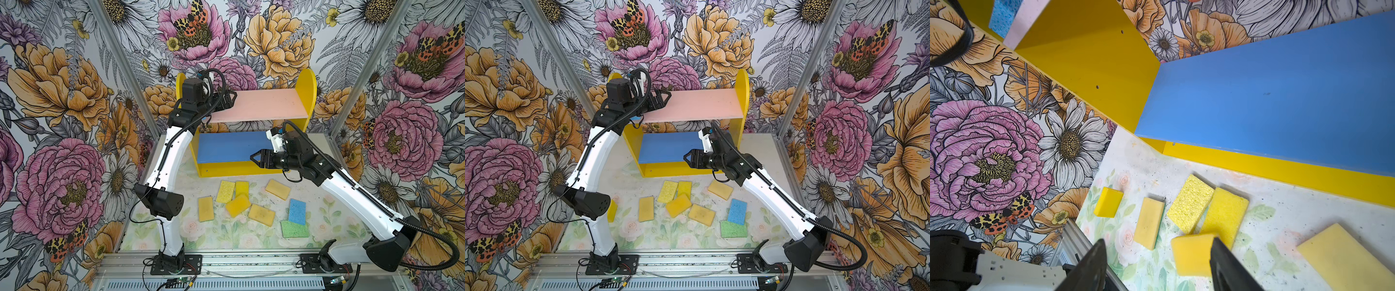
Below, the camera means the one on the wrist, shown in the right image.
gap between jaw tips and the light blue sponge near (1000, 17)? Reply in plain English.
28.7 cm, roughly.
